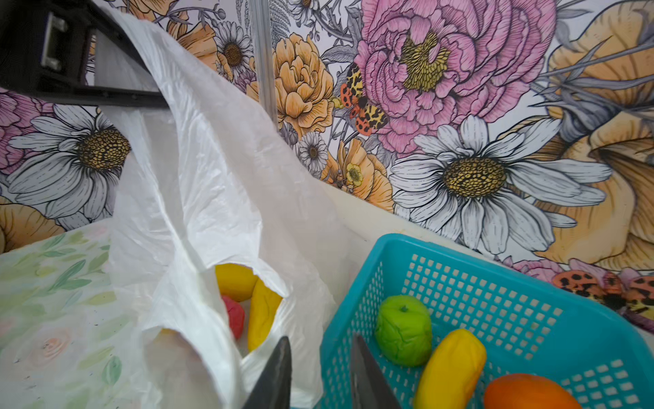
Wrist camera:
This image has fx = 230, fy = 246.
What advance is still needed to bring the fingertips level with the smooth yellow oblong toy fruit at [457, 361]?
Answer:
Roughly 97mm ahead of the tips.
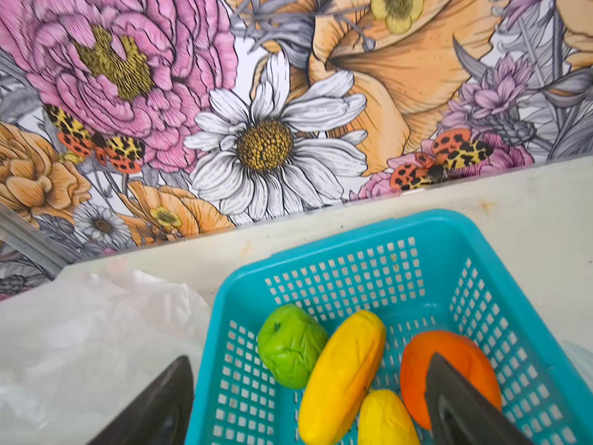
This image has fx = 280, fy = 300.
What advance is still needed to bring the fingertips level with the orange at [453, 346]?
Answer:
Roughly 86mm ahead of the tips.
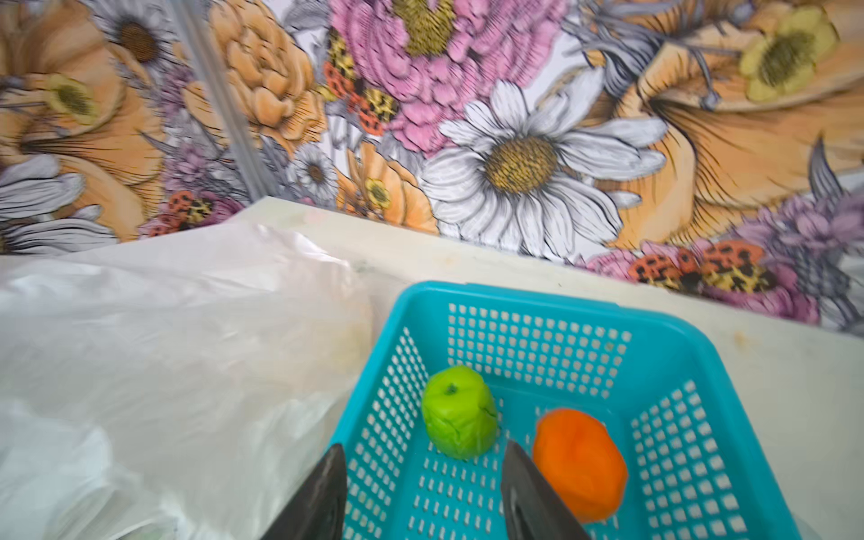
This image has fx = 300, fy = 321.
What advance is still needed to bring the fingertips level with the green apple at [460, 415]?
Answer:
Roughly 118mm ahead of the tips.
